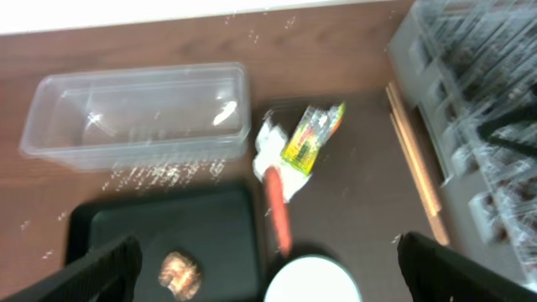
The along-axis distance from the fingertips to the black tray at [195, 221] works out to 262 millimetres.
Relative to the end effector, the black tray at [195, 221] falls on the left.
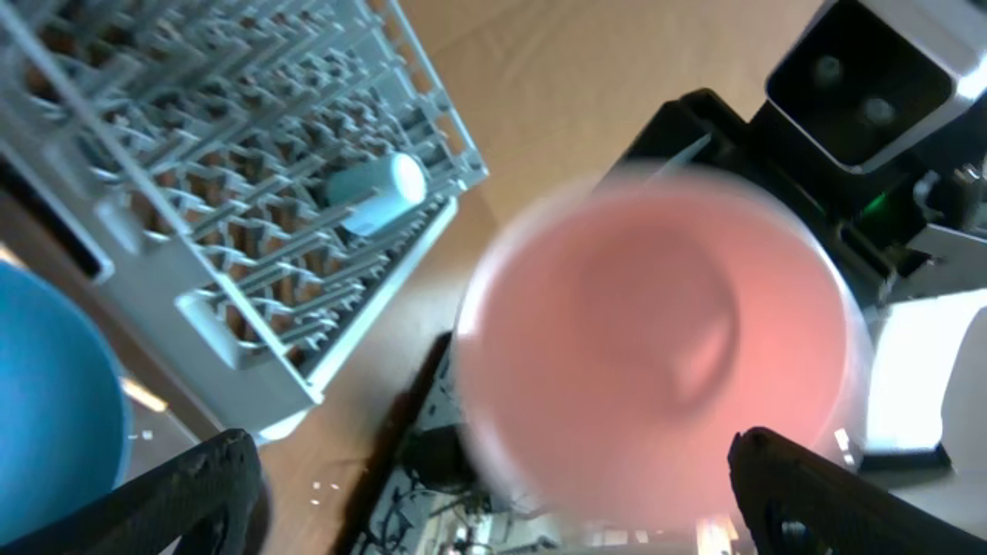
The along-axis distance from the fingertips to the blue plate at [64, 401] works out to 150 millimetres.
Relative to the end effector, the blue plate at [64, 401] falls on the left.
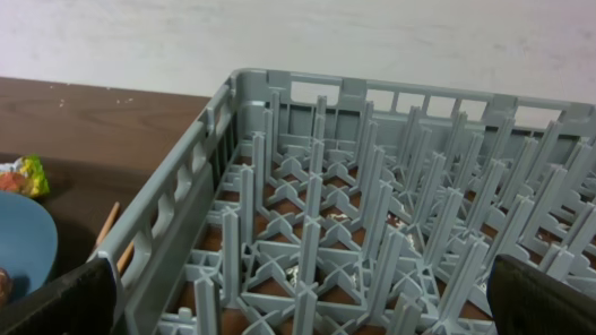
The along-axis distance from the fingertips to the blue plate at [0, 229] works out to 163 millimetres.
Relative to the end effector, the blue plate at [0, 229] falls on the left.
